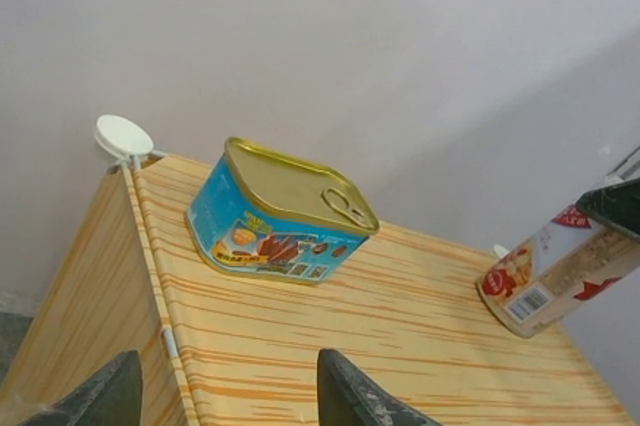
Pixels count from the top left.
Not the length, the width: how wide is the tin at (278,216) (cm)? About 9.6 cm.
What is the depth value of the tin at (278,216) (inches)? It's about 11.0 in away.
